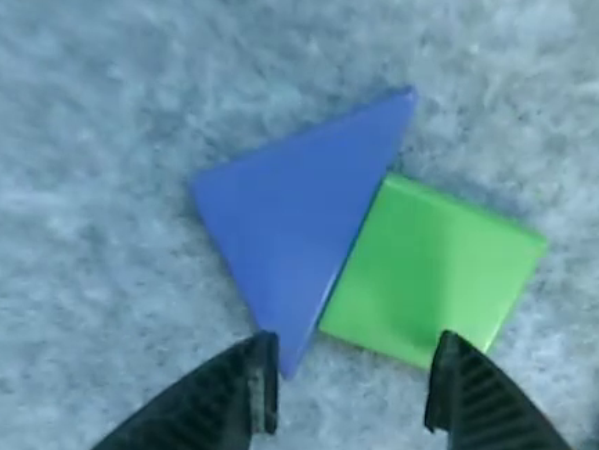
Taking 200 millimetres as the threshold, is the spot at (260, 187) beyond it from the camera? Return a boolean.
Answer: false
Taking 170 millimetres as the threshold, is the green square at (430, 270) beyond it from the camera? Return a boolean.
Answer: false
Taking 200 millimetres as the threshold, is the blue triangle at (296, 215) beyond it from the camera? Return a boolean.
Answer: false
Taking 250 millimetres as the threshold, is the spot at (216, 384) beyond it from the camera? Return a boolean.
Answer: false
